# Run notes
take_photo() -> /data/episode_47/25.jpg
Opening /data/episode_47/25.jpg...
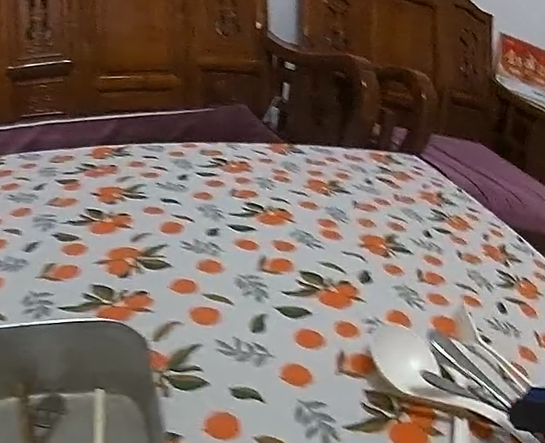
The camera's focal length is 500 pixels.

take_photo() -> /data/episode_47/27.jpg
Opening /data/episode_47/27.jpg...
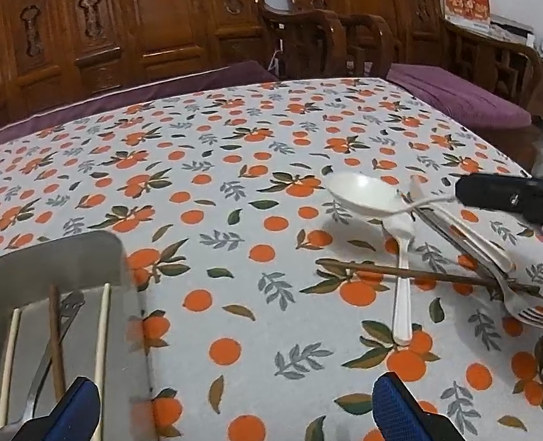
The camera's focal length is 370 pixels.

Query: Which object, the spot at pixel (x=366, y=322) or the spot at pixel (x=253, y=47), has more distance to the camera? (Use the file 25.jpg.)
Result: the spot at pixel (x=253, y=47)
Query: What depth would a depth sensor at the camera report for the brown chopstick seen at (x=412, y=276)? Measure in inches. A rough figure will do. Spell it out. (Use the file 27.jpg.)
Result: eleven inches
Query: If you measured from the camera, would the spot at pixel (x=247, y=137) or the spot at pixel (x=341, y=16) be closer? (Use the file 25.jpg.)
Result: the spot at pixel (x=247, y=137)
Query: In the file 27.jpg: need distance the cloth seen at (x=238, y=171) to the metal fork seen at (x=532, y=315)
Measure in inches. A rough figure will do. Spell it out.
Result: thirteen inches
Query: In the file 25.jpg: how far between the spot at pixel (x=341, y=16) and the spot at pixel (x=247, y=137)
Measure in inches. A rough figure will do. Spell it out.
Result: twenty-two inches
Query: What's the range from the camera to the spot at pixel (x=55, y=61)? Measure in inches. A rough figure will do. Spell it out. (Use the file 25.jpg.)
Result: forty-six inches
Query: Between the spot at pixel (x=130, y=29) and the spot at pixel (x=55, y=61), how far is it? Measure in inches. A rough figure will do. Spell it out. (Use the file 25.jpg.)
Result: eight inches
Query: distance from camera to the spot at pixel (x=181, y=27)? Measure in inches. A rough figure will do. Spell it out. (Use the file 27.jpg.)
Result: forty-five inches
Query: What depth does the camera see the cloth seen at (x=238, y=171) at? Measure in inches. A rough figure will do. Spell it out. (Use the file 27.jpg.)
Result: sixteen inches
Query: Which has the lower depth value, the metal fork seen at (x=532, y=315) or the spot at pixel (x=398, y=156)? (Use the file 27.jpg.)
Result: the metal fork seen at (x=532, y=315)
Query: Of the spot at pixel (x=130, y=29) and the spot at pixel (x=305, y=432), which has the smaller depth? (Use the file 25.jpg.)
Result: the spot at pixel (x=305, y=432)
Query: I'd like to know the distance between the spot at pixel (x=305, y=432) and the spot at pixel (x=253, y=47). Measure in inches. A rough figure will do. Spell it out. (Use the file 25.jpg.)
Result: forty-eight inches
